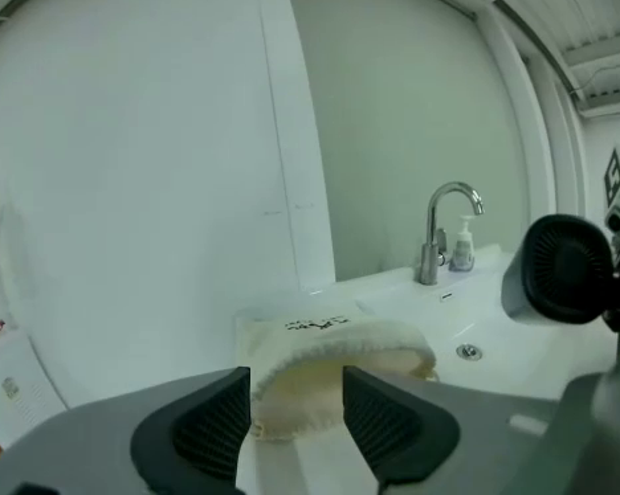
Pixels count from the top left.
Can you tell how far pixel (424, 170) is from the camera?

approx. 28.3 in

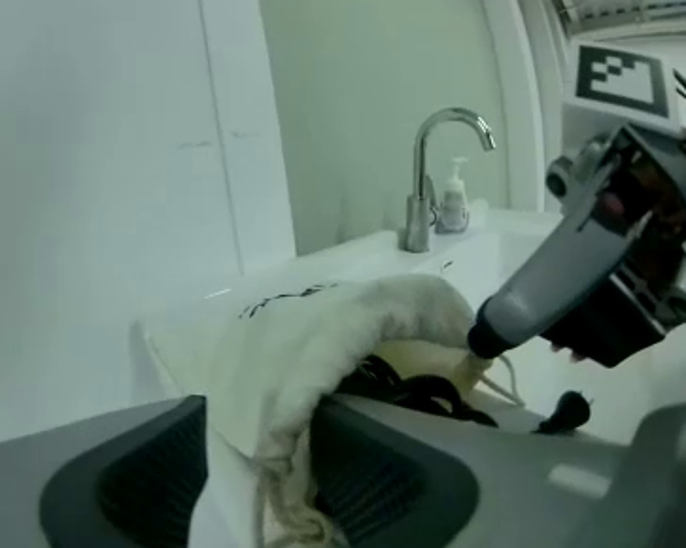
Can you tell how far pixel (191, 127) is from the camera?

approx. 11.6 in

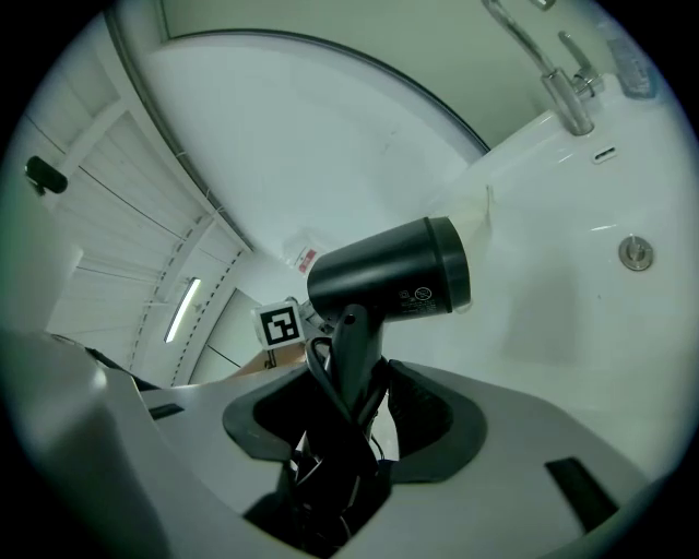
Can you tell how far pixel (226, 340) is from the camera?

approx. 139.5 in

